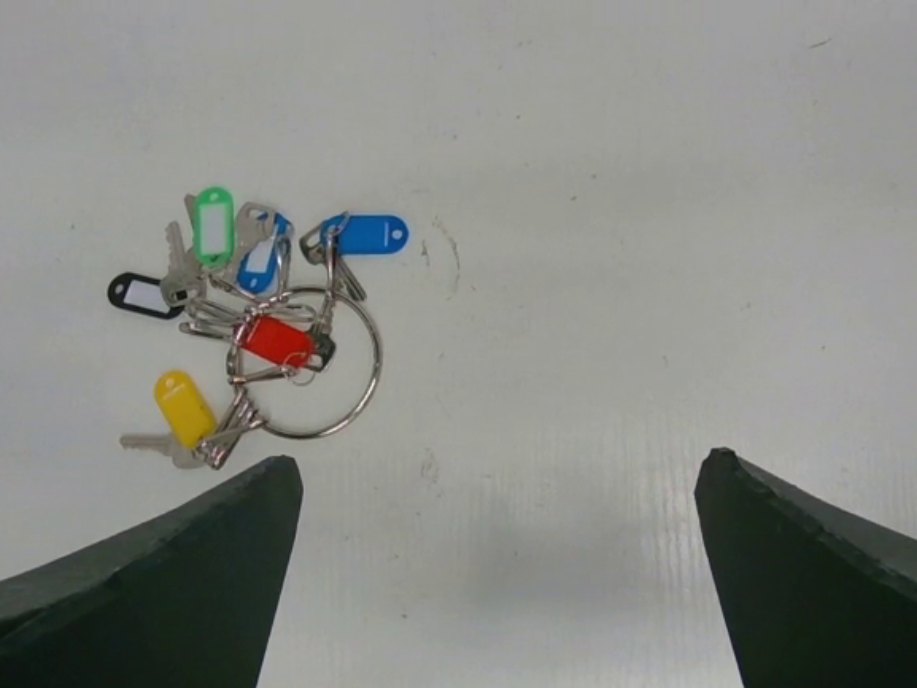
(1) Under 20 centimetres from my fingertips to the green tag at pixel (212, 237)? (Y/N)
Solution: N.
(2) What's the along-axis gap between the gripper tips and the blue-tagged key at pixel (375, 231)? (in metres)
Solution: 0.225 metres.
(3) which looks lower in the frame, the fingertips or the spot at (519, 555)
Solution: The spot at (519, 555).
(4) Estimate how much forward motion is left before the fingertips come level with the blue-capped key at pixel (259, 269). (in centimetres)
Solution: 21.2 centimetres.
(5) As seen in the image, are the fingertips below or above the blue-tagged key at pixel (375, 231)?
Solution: Below.
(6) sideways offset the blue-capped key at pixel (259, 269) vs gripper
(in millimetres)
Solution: Left: 134 millimetres.
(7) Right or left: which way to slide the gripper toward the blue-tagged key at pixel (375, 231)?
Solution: Left.
